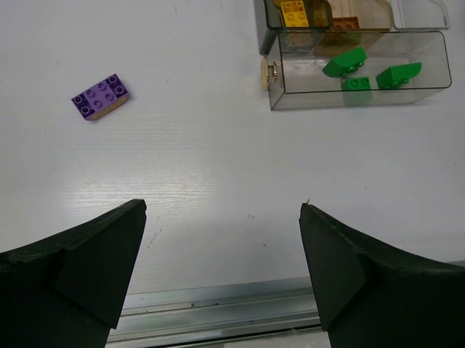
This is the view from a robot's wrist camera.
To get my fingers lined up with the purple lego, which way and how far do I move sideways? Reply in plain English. Estimate: 0.147 m left.
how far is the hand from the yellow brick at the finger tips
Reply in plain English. Looks like 0.347 m.
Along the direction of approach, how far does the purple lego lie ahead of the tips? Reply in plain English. 0.216 m ahead.
